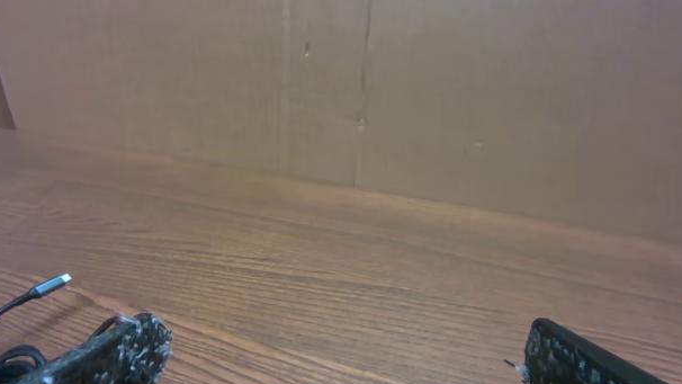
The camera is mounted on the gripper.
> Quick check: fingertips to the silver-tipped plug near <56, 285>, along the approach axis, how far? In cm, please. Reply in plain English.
Along the tool axis, the silver-tipped plug near <56, 285> sits beyond the tool tip by 22.3 centimetres.
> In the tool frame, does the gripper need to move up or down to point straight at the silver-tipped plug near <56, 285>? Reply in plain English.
To aim directly at the silver-tipped plug near <56, 285>, the end effector must shift, in its own frame, down.
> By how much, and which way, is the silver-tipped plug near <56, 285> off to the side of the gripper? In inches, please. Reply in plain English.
The sideways correction needed to align the end effector with the silver-tipped plug near <56, 285> is 11.7 inches to the left.
